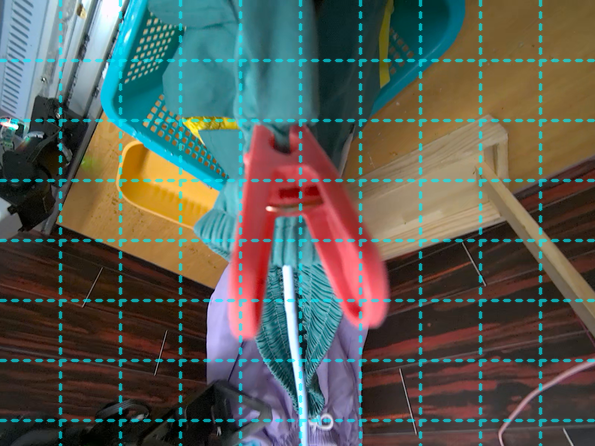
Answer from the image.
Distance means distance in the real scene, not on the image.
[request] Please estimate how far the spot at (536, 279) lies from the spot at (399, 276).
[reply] 0.265 meters
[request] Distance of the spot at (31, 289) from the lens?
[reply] 0.538 meters
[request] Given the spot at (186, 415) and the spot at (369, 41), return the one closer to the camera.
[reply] The spot at (369, 41)
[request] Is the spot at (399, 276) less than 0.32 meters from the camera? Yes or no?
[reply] No
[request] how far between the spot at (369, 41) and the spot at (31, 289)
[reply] 0.805 meters
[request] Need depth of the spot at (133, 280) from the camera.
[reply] 0.707 meters
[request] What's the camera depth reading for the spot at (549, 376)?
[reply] 0.437 meters
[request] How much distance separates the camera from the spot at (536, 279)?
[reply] 0.501 meters
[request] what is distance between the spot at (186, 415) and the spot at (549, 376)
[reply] 0.557 meters
